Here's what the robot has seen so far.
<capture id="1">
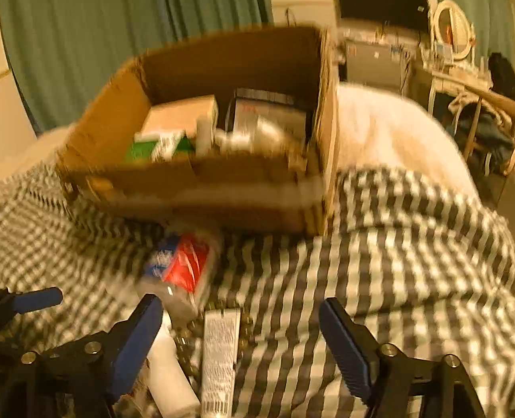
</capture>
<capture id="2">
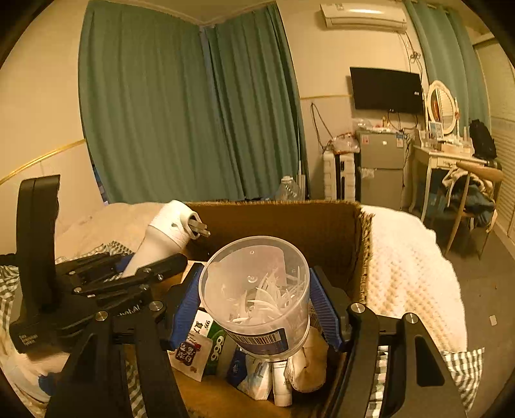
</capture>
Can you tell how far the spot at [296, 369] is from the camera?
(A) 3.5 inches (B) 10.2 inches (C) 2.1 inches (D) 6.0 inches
D
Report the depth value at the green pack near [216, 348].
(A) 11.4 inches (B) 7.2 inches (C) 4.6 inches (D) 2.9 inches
B
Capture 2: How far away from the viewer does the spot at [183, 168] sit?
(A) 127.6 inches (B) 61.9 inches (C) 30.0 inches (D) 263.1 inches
B
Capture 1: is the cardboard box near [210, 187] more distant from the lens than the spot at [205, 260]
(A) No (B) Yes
A
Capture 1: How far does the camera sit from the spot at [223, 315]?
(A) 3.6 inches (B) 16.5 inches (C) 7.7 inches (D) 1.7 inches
C
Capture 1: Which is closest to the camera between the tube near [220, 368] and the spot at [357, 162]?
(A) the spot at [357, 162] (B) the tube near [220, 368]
B
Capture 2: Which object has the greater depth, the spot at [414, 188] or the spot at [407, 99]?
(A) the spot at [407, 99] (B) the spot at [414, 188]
B
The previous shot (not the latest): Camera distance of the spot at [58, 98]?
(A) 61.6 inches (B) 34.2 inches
B
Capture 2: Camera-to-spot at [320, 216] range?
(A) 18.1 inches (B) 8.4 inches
B
